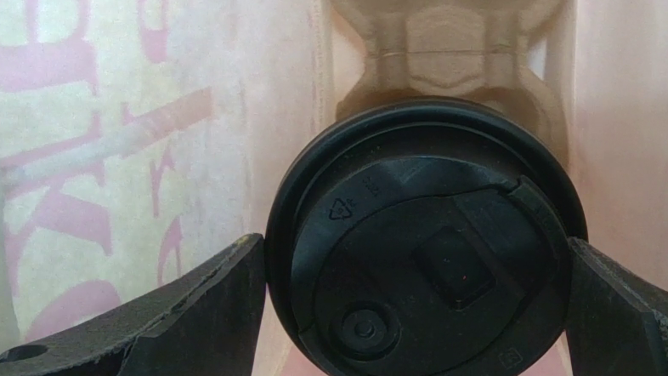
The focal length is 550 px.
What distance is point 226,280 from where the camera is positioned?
0.120m

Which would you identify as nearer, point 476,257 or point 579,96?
point 476,257

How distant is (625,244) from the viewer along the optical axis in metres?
0.234

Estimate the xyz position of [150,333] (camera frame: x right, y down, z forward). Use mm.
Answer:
(-28, 22, 90)

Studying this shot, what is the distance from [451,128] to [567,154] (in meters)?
0.113

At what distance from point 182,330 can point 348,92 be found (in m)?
0.156

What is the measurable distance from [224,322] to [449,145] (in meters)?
0.062

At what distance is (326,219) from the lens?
13.2 centimetres

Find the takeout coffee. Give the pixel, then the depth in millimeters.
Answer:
[430, 219], 129 millimeters

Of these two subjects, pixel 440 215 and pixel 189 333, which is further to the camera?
pixel 440 215

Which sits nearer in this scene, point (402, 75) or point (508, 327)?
point (508, 327)

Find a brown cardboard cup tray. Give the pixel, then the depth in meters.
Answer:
(444, 14), 0.203 meters

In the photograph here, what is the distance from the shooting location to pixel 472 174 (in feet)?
0.404

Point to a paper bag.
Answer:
(124,105)

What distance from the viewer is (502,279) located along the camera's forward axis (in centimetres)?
13.2

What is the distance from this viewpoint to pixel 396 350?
14.3 centimetres

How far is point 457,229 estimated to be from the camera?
0.423ft

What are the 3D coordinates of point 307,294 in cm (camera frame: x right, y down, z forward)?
(-0.6, 2.6, 14.0)

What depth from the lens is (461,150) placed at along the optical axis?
0.412 ft
